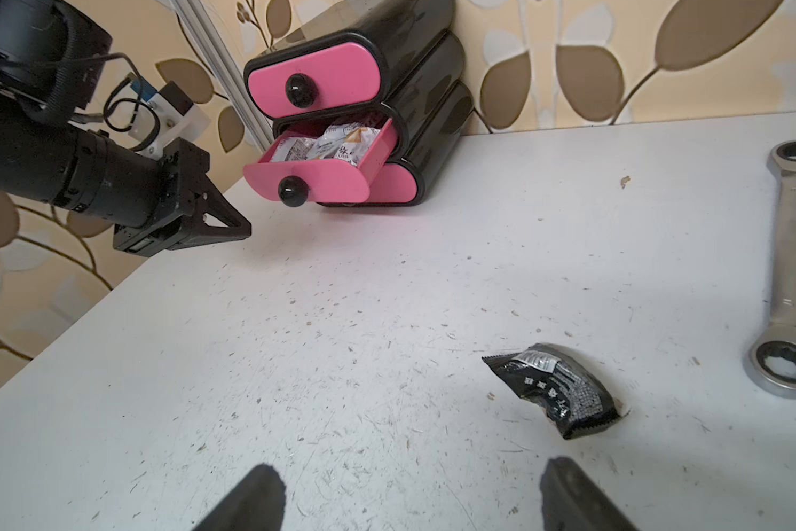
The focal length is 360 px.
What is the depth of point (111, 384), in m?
0.413
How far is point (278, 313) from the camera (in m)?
0.399
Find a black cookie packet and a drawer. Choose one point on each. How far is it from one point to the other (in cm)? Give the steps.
Black cookie packet: at (548, 379), depth ≈ 22.3 cm
Drawer: at (335, 181), depth ≈ 39.9 cm
Offset across the image ≈ 23.1 cm
Depth offset = 39.9 - 22.3 = 17.6 cm
Distance = √(offset across the image² + depth offset²) = √(23.1² + 17.6²) = 29.0 cm
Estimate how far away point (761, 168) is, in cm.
31.6
